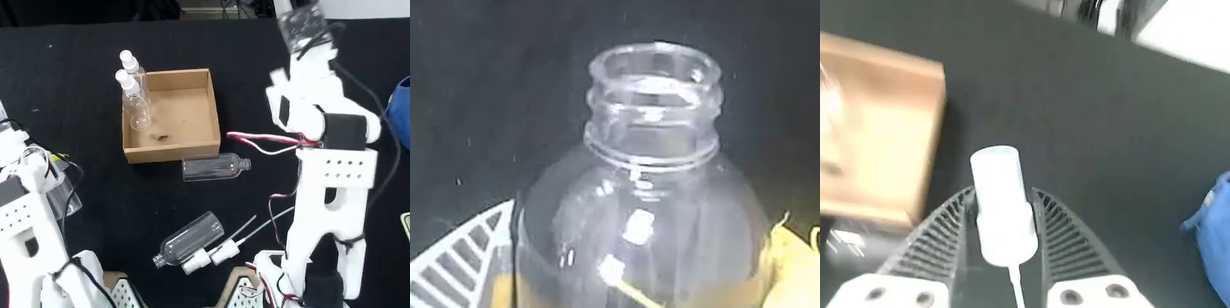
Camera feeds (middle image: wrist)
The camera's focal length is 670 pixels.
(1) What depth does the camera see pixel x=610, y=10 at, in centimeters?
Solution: Its depth is about 21.3 centimeters.
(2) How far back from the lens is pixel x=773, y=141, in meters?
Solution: Approximately 0.213 meters.
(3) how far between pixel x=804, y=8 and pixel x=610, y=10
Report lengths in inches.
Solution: The distance is about 2.5 inches.
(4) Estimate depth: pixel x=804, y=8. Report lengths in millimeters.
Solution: The camera is 216 millimeters from pixel x=804, y=8.
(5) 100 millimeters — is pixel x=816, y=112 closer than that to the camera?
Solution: no
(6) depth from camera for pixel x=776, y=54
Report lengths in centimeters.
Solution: Pixel x=776, y=54 sits about 21.5 centimeters away.
